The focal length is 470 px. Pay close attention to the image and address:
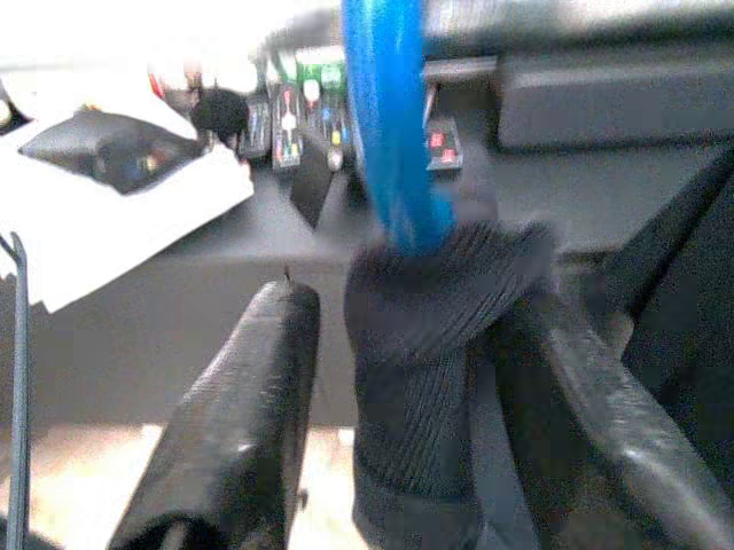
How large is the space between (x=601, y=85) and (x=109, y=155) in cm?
46.6

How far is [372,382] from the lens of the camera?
9.0cm

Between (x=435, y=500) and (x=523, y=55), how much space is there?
0.50 meters

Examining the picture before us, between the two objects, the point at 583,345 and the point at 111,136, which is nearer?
the point at 583,345

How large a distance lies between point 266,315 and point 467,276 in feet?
0.11

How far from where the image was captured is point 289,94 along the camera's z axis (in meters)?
0.55

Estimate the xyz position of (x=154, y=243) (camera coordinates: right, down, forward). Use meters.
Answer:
(-0.194, -0.027, 0.411)

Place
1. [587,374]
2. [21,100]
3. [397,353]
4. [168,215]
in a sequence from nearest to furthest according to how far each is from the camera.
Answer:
1. [587,374]
2. [397,353]
3. [168,215]
4. [21,100]

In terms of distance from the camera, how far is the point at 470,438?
9.9 cm

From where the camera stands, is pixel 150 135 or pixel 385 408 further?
pixel 150 135

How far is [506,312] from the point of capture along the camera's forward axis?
7.9 cm

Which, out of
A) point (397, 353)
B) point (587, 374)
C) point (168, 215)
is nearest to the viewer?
point (587, 374)

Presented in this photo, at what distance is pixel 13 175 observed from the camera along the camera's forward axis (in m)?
0.47

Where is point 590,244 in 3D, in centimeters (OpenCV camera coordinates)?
(17.4, -2.4, 37.2)

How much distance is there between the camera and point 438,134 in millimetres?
485

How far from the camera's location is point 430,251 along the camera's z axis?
7.6cm

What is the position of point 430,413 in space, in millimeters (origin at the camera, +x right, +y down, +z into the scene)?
(11, 27, 90)

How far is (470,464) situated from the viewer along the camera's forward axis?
0.10 meters

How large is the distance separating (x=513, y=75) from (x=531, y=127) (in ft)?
0.19

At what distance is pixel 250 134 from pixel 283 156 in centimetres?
6.8

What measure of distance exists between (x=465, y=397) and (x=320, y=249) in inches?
12.47

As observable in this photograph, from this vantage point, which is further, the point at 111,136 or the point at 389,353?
the point at 111,136

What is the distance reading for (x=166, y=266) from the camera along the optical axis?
420 mm
